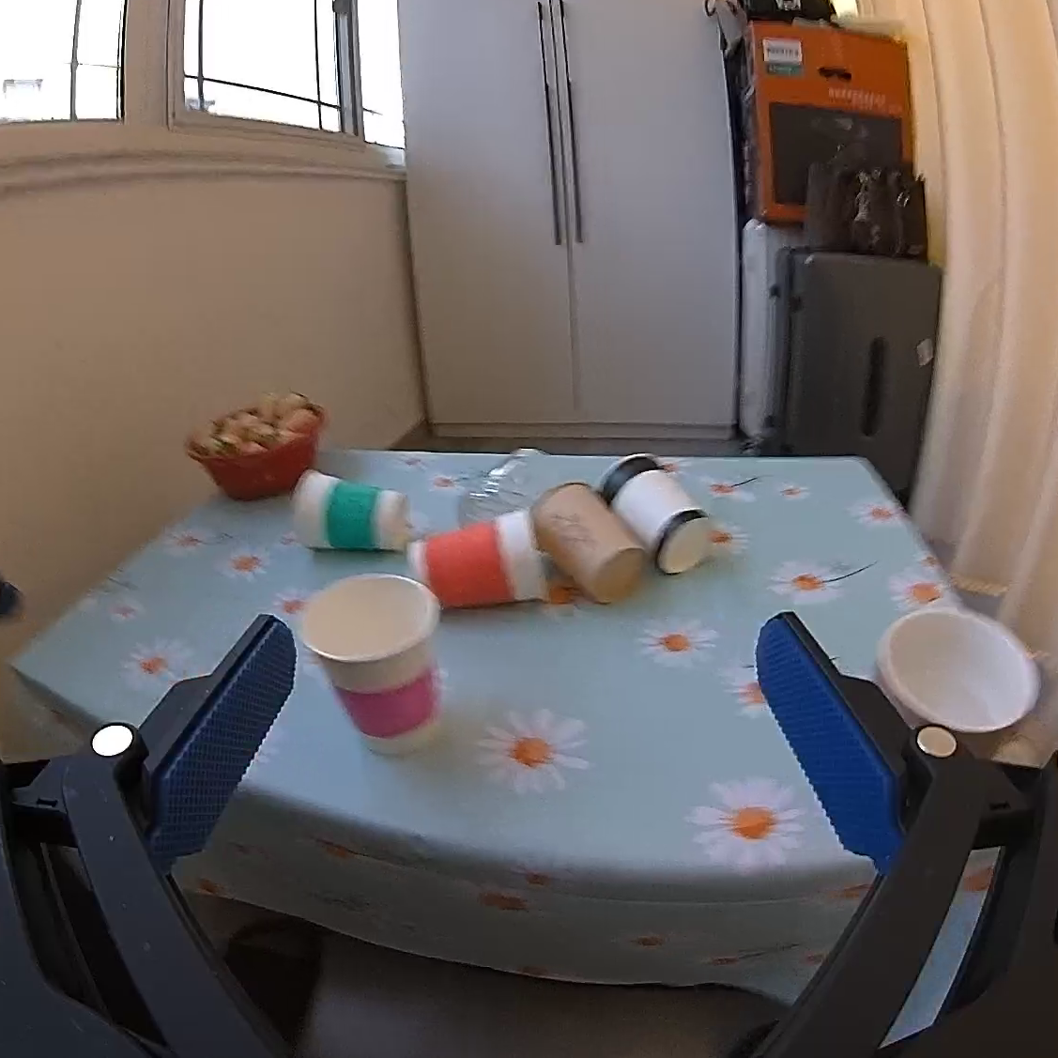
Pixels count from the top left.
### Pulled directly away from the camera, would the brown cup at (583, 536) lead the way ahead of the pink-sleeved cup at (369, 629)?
yes

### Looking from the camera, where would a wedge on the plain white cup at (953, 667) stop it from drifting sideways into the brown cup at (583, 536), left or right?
left

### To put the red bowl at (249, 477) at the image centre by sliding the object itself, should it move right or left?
right

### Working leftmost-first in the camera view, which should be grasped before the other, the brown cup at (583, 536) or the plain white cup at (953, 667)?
the brown cup

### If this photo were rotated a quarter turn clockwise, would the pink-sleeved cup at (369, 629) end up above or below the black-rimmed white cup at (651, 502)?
above

